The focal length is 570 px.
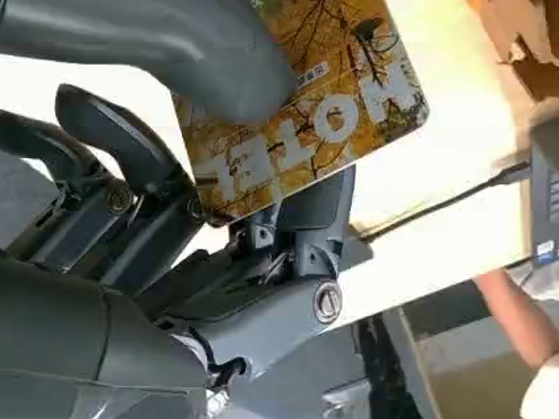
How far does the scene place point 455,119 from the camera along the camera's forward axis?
0.406m

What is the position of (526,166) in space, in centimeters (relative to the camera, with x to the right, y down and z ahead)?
(20.1, -3.5, 45.9)

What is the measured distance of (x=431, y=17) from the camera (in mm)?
328

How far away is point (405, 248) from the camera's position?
0.551 m

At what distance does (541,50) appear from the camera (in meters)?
0.188

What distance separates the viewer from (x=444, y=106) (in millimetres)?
393

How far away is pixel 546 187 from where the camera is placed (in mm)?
482

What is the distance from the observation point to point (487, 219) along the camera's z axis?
1.759ft

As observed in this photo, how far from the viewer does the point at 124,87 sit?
333mm

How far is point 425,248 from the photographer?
22.00 inches
